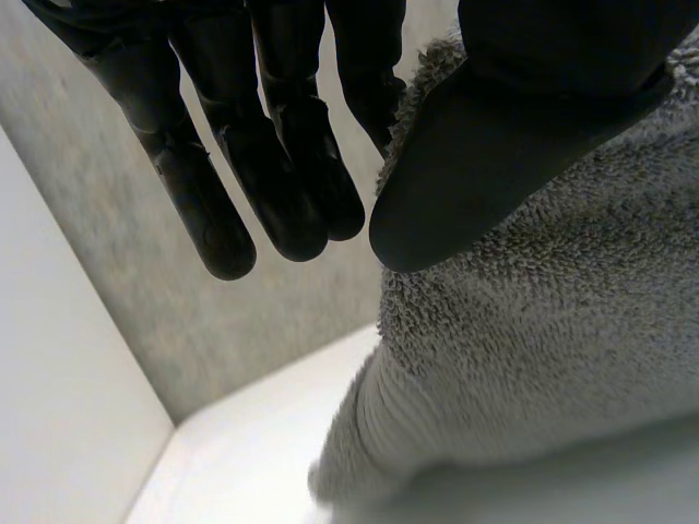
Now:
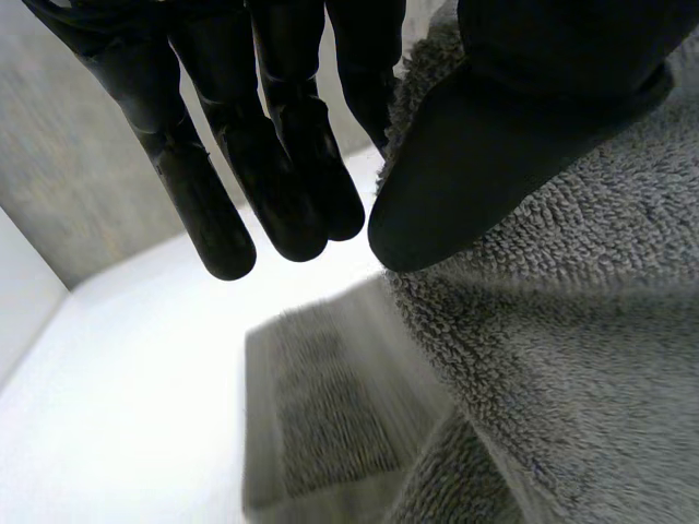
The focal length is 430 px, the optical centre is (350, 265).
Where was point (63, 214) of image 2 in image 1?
[178, 356]
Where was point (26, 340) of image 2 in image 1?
[141, 479]
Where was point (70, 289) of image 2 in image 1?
[176, 426]
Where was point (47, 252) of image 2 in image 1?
[161, 390]
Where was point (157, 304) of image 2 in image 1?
[258, 448]
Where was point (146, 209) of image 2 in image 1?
[247, 349]
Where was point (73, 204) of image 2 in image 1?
[187, 347]
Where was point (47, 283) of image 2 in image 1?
[159, 420]
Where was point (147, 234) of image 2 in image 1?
[246, 372]
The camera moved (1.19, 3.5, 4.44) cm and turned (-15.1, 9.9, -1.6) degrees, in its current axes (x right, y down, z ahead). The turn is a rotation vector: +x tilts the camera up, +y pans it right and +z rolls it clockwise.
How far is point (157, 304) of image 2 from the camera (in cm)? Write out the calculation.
Match in image 1: (258, 448)
Lens distortion: small
Corrected for the turn = (258, 448) rotated by (15.1, -9.9, 1.6) degrees = (183, 327)
Disparity in x = 183 - 157 = 26 px
Pixels from centre = 183 - 350 = -167 px
Depth = (focal length * move right - pixels from centre * move ahead) / disparity = (430 * 1.19 - (-167) * 4.44) / 26 = (511.7 - (-741.48)) / 26 = 1253.18 / 26 = 48.2 cm
